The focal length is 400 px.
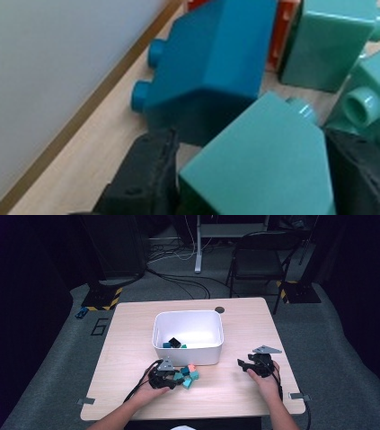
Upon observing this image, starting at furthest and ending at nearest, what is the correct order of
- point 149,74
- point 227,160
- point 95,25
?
point 149,74 > point 95,25 > point 227,160

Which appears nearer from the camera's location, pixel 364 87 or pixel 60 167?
pixel 364 87

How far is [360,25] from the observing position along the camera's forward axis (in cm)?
10.1

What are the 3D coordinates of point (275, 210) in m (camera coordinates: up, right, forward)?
(-0.020, 0.017, 0.078)

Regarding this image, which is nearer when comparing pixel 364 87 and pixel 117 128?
pixel 364 87

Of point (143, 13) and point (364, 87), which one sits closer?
point (364, 87)

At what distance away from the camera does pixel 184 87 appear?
97mm

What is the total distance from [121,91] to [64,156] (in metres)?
0.026

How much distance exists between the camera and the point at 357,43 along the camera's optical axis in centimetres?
10.7

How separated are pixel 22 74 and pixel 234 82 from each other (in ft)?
0.150

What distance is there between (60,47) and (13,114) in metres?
0.018

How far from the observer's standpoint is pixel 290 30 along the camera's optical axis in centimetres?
11.4

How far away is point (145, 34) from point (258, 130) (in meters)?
0.066

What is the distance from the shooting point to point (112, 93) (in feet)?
0.418

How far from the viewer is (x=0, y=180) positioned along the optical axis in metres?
0.100

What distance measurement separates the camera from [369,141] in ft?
0.275

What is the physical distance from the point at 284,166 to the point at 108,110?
65mm

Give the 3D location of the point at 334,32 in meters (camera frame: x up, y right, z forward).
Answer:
(0.020, 0.038, 0.106)

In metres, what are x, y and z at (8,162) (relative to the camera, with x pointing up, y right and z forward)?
(-0.013, -0.043, 0.099)

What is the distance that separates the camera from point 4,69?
0.084 meters

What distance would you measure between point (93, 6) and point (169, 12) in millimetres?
44

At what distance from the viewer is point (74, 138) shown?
0.120 m

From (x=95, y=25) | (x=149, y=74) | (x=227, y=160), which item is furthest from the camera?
(x=149, y=74)
